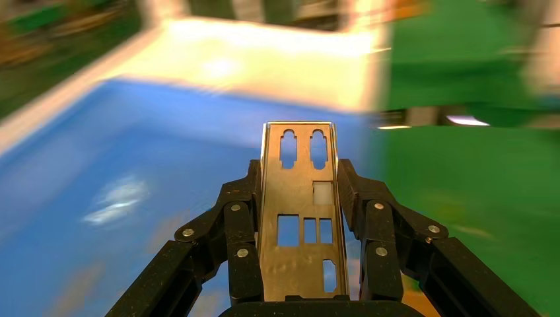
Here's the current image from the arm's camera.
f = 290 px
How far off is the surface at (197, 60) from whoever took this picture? In this image, the depth of the surface at (197, 60) is roughly 51.0 centimeters.
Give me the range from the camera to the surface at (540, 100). Along the camera's viewing axis, the surface at (540, 100) is 112.8 centimeters out.
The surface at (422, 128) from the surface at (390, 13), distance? The estimated distance from the surface at (390, 13) to the surface at (422, 128) is 89.2 centimeters.
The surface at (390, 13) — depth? From the viewpoint of this photo, the surface at (390, 13) is 138.3 centimeters away.
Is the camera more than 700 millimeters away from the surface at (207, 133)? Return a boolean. false
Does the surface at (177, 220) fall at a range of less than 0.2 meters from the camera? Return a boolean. false
